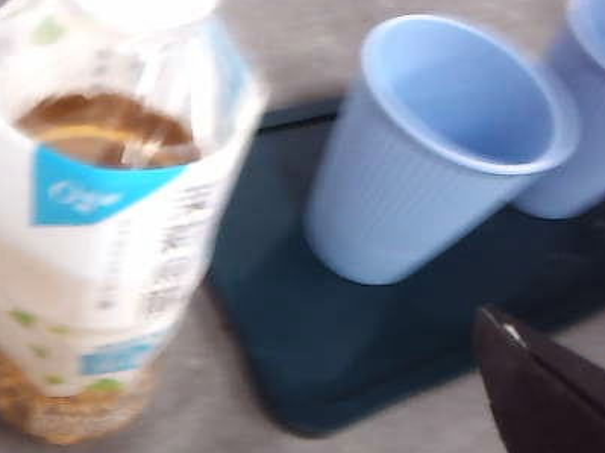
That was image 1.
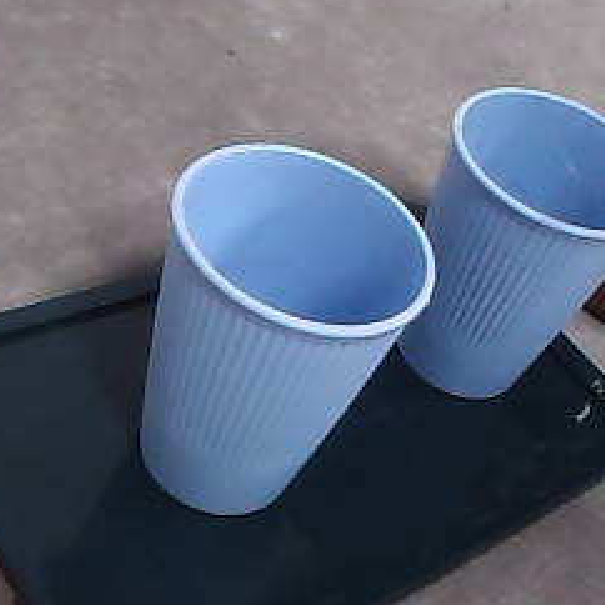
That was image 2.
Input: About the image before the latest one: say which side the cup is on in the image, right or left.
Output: Right
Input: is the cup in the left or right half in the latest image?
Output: Right
